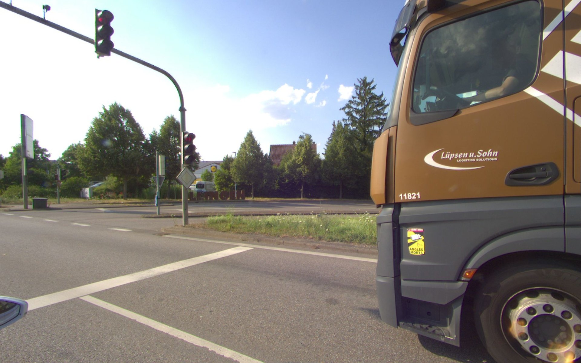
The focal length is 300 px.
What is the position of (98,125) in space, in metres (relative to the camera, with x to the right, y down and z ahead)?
(-19.36, -5.96, 29.85)

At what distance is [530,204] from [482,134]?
605mm

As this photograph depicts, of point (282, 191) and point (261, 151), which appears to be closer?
point (261, 151)

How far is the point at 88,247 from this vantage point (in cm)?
766

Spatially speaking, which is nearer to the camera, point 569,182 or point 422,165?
point 569,182

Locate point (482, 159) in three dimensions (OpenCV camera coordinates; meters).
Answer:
(1.52, -0.21, 2.36)

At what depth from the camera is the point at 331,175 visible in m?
39.4

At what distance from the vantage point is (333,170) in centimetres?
3904

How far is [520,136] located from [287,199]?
3815cm

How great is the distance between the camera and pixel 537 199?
2.18 meters

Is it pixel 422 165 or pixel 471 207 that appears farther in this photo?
pixel 422 165

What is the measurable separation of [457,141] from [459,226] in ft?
2.20

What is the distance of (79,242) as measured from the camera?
8327 mm

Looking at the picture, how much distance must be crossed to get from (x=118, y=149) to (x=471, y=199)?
33.1 meters

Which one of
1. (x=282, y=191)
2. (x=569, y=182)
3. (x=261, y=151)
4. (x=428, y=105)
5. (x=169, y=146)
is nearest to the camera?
(x=569, y=182)

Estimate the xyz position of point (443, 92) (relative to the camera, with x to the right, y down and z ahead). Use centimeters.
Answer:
(131, -78, 255)

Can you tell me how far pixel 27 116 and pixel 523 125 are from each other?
27301mm

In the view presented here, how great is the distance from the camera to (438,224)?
249cm

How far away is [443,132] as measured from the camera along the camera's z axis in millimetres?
2516

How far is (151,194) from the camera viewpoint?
37.7m

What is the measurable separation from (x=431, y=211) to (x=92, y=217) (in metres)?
17.3

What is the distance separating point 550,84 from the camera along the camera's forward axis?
2.13m

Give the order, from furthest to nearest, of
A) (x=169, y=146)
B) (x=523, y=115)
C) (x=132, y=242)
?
(x=169, y=146) → (x=132, y=242) → (x=523, y=115)
